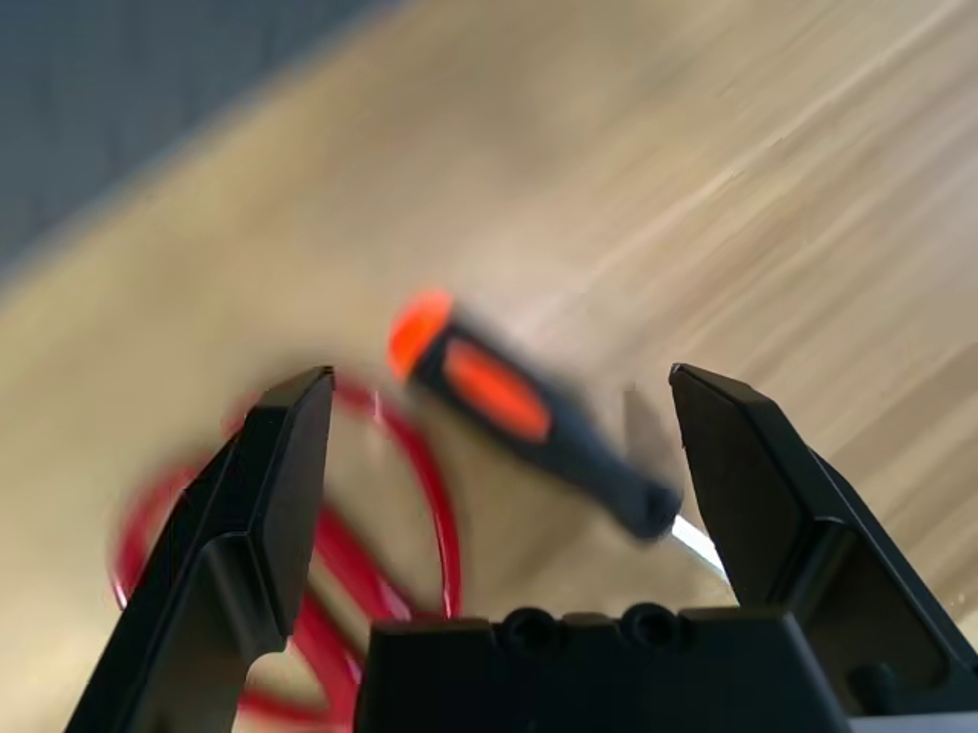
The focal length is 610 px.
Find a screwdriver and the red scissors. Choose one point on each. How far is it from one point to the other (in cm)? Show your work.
Screwdriver: pixel (439, 351), depth ≈ 17.3 cm
Red scissors: pixel (333, 660), depth ≈ 17.0 cm
Offset in the image plane ≈ 9.3 cm
Depth offset = 17.3 - 17.0 = 0.3 cm
Straight-line distance = sqrt(offset in the image plane^2 + depth offset^2) = sqrt(9.3^2 + 0.3^2) = 9.3 cm
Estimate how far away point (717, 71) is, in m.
0.176
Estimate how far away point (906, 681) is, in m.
0.068
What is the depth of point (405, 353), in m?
0.174
